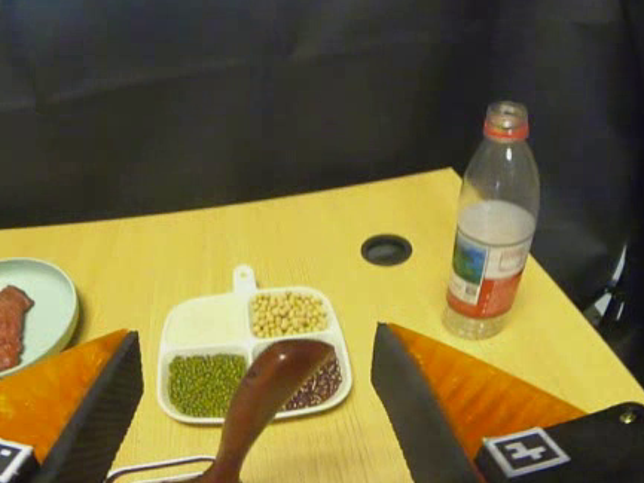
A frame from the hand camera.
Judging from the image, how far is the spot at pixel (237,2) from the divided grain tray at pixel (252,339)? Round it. That's roughly 0.44 metres.
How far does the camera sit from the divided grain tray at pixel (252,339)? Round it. 0.41 metres.
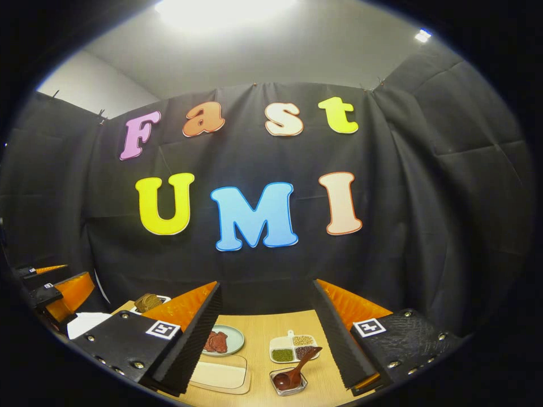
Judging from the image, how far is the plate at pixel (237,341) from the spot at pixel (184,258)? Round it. That's roughly 0.47 metres.
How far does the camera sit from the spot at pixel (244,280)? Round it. 0.73 metres.
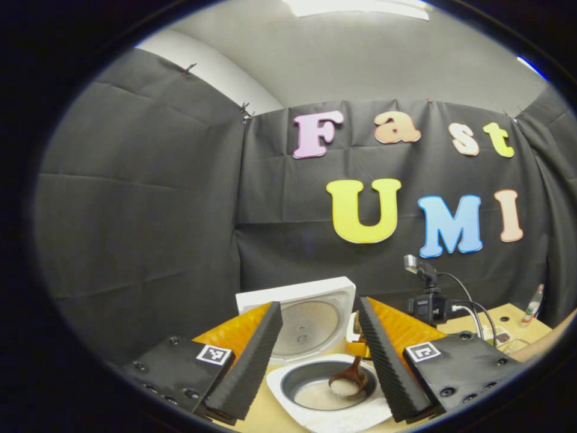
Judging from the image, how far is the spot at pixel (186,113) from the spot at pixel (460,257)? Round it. That's roughly 1.60 metres.
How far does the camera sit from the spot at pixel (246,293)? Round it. 0.32 metres.
